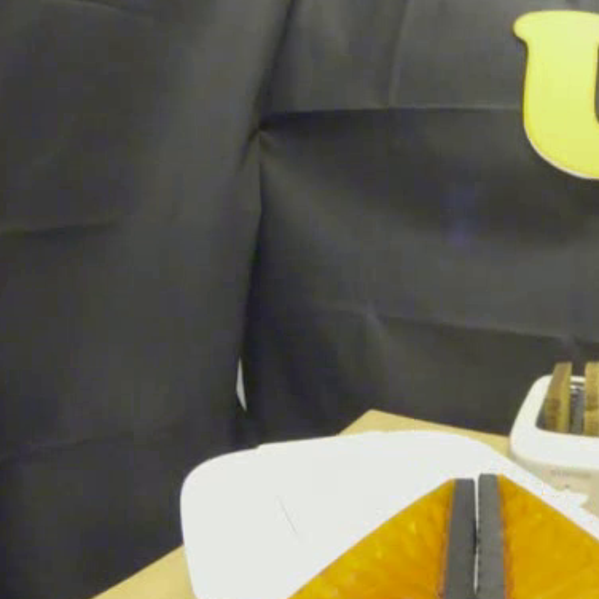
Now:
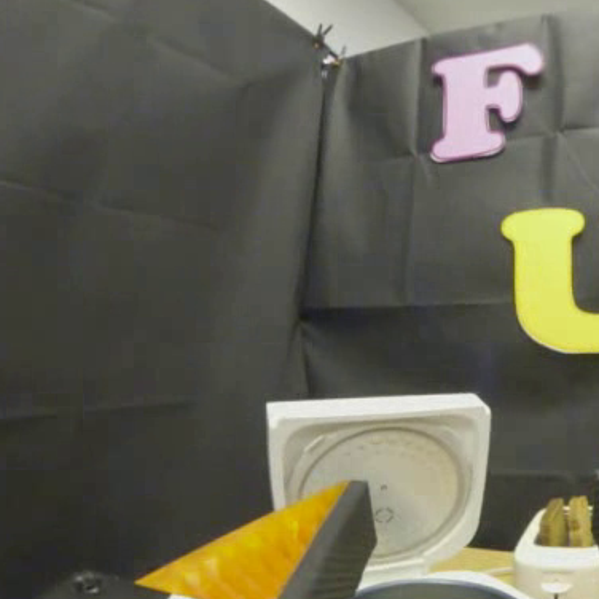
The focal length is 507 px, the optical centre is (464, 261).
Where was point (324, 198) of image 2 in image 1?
[303, 2]
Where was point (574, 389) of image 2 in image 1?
[586, 225]
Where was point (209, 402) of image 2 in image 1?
[138, 222]
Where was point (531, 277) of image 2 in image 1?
[545, 83]
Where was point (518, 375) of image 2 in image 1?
[518, 199]
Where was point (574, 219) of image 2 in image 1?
out of view
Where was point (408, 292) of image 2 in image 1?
[391, 100]
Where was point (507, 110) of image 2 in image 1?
out of view
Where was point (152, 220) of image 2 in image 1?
[94, 7]
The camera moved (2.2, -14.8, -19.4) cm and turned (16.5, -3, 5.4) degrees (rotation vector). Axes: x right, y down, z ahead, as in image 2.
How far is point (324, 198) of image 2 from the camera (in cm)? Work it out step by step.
Match in image 1: (303, 2)
Lens distortion: too large to triangulate
Depth ~ 144.3 cm
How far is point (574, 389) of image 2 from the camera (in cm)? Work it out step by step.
Match in image 1: (586, 225)
Lens distortion: too large to triangulate
Depth ~ 99.3 cm
